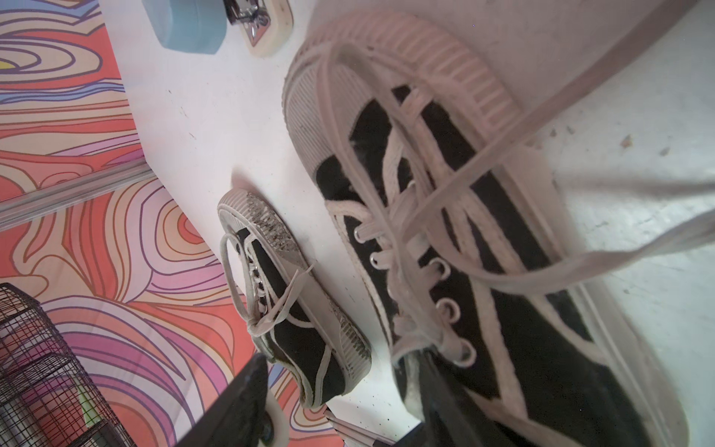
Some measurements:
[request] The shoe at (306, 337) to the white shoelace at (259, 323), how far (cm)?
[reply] Approximately 5.0 centimetres
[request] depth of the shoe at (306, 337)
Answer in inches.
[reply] Approximately 10.0 inches
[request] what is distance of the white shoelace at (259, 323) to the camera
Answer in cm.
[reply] Approximately 25.5 centimetres
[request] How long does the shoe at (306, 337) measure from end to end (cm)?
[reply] Approximately 23.3 centimetres
